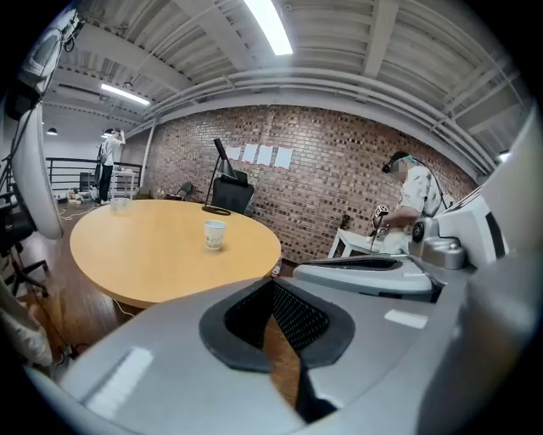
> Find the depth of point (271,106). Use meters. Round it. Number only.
1.73
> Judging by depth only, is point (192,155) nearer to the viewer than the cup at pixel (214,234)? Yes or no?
no
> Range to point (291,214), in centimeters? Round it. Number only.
178
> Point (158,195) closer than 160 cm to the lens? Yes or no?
no
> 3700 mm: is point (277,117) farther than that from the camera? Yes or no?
no
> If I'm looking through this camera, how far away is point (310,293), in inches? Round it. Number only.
3
